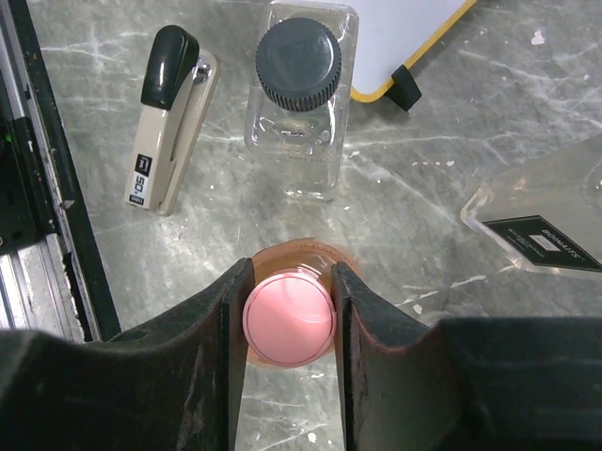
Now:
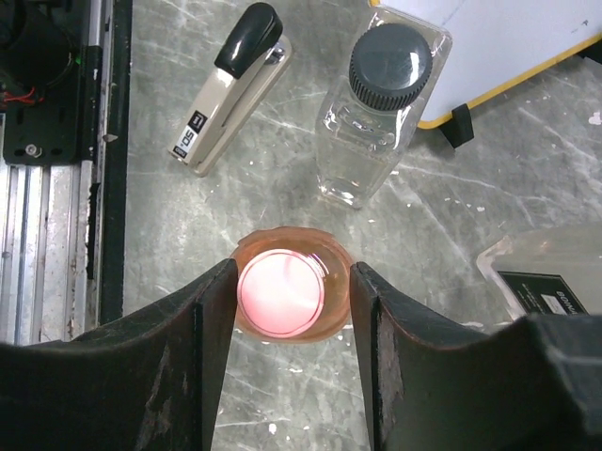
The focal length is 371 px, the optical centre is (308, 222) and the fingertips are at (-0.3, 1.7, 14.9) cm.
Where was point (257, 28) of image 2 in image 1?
[172, 53]
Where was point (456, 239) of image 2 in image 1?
[435, 200]
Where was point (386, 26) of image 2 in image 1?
[281, 25]
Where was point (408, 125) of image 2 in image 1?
[339, 115]
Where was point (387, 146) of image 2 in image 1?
[323, 144]
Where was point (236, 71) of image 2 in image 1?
[165, 103]
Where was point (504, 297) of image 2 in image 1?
[497, 244]
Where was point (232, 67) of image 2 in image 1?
[160, 99]
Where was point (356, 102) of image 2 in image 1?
[279, 110]
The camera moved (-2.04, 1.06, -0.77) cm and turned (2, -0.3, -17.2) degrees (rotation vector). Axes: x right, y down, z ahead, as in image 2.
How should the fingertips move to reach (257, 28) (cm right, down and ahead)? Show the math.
Same point in image 1: (172, 53)
Lens distortion: small
With the camera's turn undone = (172, 53) rotated by (-2, 0.3, 17.2) degrees = (229, 37)
Disparity in x = 229 − 257 = -28 px
Pixels from centre = 229 − 308 = -79 px
Depth = (focal length × move right − pixels from centre × move ahead) / disparity = (371 × (-2.04) − (-79) × (-0.77)) / (-28) = (-756.84 − 60.83) / (-28) = -817.67 / (-28) = 29.2 cm
Right of the camera = (x − centre x) × depth / focal length = (257 − 308) × 29.2 / 371 = -4.0 cm
Down from the camera = (y − centre y) × depth / focal length = (28 − 222) × 29.2 / 371 = -15.3 cm
From the fingertips = (right, down, depth) − fingertips = (-4.0, -15.3, 29.2) − (-0.3, 1.7, 14.9) = (-3.7, -17.0, 14.3) cm
Between the fingers? no
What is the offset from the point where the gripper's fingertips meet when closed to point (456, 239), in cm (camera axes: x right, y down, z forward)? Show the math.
Same point in image 1: (435, 200)
Lens distortion: small
With the camera's turn undone = (435, 200) rotated by (-2, 0.3, 17.2) degrees = (436, 252)
Disparity in x = 436 − 456 = -20 px
Pixels from centre = 436 − 308 = 128 px
Depth = (focal length × move right − pixels from centre × move ahead) / disparity = (371 × (-2.04) − 128 × (-0.77)) / (-20) = (-756.84 − (-98.56)) / (-20) = -658.28 / (-20) = 32.9 cm
Right of the camera = (x − centre x) × depth / focal length = (456 − 308) × 32.9 / 371 = 13.1 cm
Down from the camera = (y − centre y) × depth / focal length = (239 − 222) × 32.9 / 371 = 1.5 cm
From the fingertips = (right, down, depth) − fingertips = (13.1, 1.5, 32.9) − (-0.3, 1.7, 14.9) = (13.4, -0.2, 18.0) cm
Between the fingers? no
